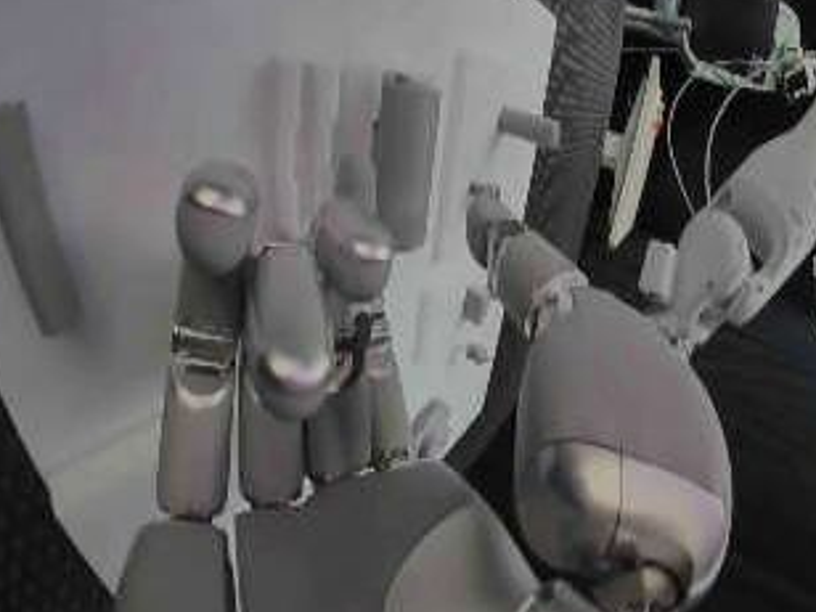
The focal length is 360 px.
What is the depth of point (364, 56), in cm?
14.5
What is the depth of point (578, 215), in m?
0.583
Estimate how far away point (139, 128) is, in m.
0.086
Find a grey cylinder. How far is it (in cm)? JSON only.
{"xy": [409, 120], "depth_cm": 13.8}
